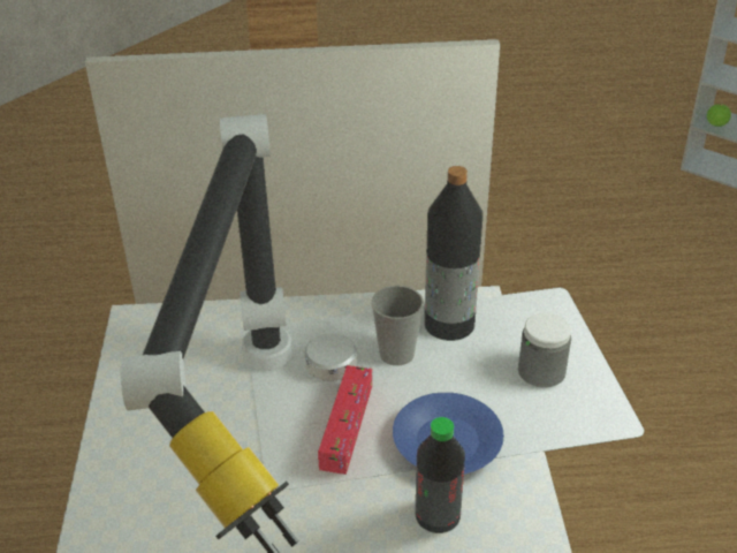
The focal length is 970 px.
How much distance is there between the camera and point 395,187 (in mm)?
1863

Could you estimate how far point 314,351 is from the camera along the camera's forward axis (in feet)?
5.160

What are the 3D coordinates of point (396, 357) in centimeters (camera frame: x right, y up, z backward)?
(4.6, -13.3, -158.1)

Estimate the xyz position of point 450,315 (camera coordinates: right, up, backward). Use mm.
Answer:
(137, -64, -1606)

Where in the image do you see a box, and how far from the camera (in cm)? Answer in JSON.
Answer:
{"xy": [346, 421], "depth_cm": 144.4}

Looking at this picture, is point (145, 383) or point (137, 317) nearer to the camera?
point (145, 383)

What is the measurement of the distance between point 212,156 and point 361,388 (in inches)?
22.41

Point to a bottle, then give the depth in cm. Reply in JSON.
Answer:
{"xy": [453, 259], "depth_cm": 153.5}

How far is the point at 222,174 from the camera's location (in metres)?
1.340

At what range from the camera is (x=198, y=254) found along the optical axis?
4.077 feet

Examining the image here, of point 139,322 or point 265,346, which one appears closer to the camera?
point 265,346

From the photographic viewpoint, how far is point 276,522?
112.5 centimetres

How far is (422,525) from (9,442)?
1.366m

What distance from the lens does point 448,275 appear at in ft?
5.105

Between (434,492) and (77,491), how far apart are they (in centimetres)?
52.4

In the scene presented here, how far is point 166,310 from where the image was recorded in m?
1.184

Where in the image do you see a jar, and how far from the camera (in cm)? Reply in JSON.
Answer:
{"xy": [545, 349], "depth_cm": 149.9}

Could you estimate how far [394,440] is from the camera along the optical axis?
56.62 inches

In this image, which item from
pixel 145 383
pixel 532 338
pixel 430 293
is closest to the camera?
pixel 145 383

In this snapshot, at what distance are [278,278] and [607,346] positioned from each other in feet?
3.367

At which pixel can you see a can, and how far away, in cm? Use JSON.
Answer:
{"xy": [329, 356], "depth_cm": 156.4}
